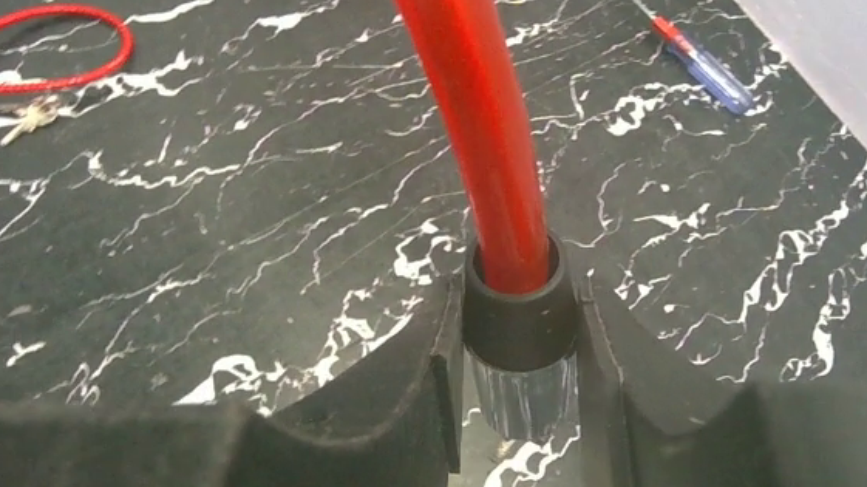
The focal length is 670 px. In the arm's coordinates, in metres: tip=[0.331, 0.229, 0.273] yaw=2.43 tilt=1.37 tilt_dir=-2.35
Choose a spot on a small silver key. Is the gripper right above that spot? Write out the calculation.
Small silver key: at (40, 110)
Spot straight below the gripper: (388, 444)
Gap right in the image ≈ -0.211 m
Gap up in the image ≈ 0.173 m
Image right, in the arm's axes = (cos(yaw), sin(yaw)) = (cos(2.43), sin(2.43)) = (-0.757, 0.653)
Image up, in the arm's axes = (-sin(yaw), cos(yaw)) = (-0.653, -0.757)
Move = gap right * image right + gap up * image up = -0.211 * (-0.757, 0.653) + 0.173 * (-0.653, -0.757) = (0.047, -0.269) m
Goal = tip + move = (0.331, 0.229) + (0.047, -0.269) = (0.378, -0.040) m
Distance to move = sqrt(0.047^2 + (-0.269)^2) = 0.273 m
Lined up (within 0.02 m)? 0.273 >= 0.02, so no
